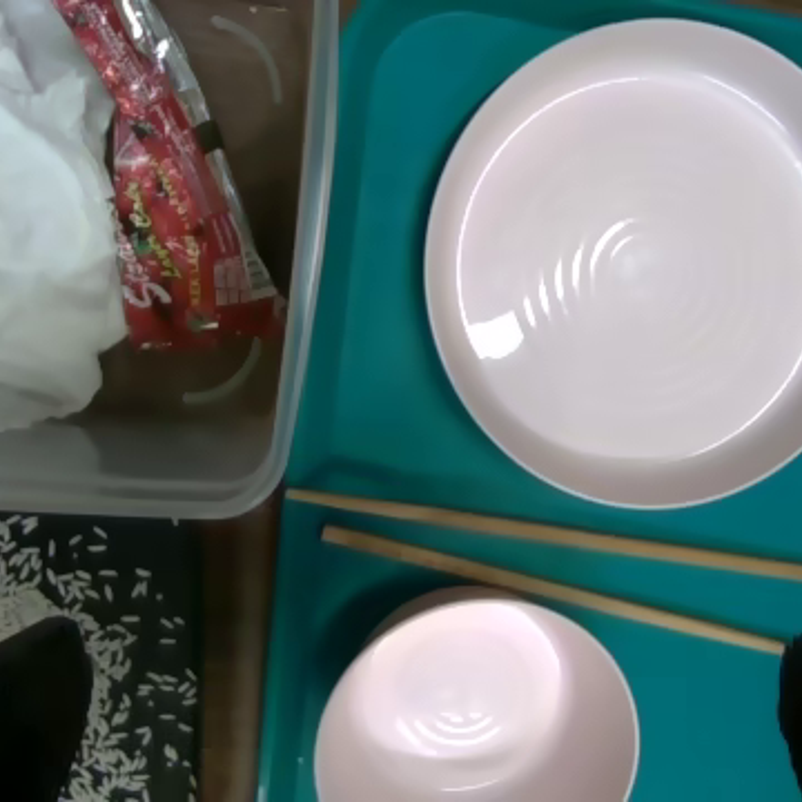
Operator: If the gripper moves 0.19 m in the direction it points, is it still short of the bowl at (477, 711), or not?
Robot: No.
Operator: You're looking through the wrist camera. How would you move to aim straight at the bowl at (477, 711), in metres?
Robot: 0.017 m to the right; 0.181 m down.
Operator: How far does the arm still need to advance before the fingertips are even with the chopstick at (687, 555), in metres?
Robot: 0.182 m.
Operator: Give the up/down error between the gripper's forward axis and the plate at (656, 230), measured in the wrist camera view. Report lengths in metres.
Robot: 0.005 m up.
Operator: Is the gripper going to be short of the plate at (656, 230) even after moving 0.1 m in the direction it points?
Robot: Yes.
Operator: Estimate how far the chopstick at (687, 555) sits to the left or right of the gripper tips. Report lengths in metres.
Robot: 0.108 m to the right.
Operator: For the next grasp on the plate at (656, 230), shift left or shift right?
Robot: Right.
